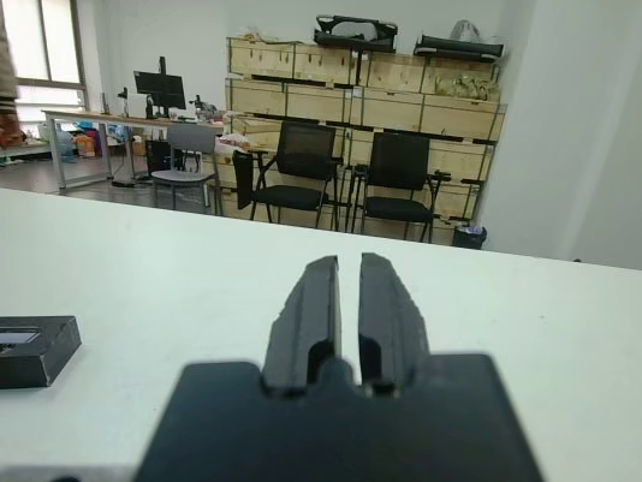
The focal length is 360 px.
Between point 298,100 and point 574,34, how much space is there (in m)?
1.87

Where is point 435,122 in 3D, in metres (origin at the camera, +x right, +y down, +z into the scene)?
(0.860, -0.886, 2.712)

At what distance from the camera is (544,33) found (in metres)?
2.19

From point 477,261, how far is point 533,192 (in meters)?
2.22

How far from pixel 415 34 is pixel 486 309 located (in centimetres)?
310.2

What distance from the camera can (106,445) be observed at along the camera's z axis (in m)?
0.20

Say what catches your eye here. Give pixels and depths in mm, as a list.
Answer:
- lid (11, 351): 238 mm

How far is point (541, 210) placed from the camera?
2408mm

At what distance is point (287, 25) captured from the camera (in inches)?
124.19

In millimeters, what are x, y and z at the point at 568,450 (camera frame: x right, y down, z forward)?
(165, 140, 214)

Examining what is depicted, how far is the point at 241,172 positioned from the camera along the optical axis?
251.5cm

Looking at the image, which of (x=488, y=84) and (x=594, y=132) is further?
(x=488, y=84)

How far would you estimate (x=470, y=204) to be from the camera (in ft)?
9.03

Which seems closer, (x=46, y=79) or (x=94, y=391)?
(x=94, y=391)

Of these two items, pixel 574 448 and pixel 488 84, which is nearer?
pixel 574 448

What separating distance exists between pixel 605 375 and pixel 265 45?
3139 millimetres

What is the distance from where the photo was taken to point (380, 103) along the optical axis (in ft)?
9.14

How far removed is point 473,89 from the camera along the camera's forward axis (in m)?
2.76
